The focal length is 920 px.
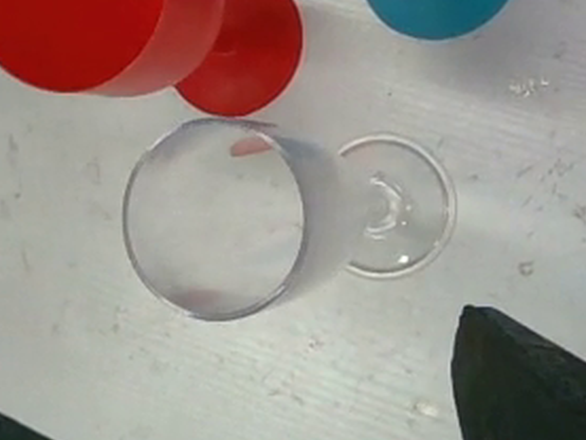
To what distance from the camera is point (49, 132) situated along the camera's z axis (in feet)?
1.62

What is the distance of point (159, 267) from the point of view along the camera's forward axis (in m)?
0.24

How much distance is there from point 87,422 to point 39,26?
25.3 centimetres

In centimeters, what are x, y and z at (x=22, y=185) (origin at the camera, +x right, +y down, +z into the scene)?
(-15.0, -1.9, 49.9)

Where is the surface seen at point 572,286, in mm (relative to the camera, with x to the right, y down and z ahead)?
(123, 29, 417)

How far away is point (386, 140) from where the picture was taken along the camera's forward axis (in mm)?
439

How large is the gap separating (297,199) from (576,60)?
0.23 meters

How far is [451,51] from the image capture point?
16.90 inches

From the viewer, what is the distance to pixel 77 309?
49.1 centimetres

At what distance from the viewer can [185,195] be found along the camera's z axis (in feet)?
0.80

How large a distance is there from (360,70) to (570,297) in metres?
0.14

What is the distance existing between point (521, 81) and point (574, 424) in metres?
0.34

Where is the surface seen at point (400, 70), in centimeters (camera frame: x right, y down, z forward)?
(5.0, -7.0, 43.7)

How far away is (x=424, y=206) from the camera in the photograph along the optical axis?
43.4 centimetres

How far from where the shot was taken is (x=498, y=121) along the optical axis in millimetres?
424

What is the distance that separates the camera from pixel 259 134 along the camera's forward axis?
9.28 inches

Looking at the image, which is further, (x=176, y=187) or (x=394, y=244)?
(x=394, y=244)

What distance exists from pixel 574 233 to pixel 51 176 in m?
0.27

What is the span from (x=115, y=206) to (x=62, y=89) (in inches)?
7.20
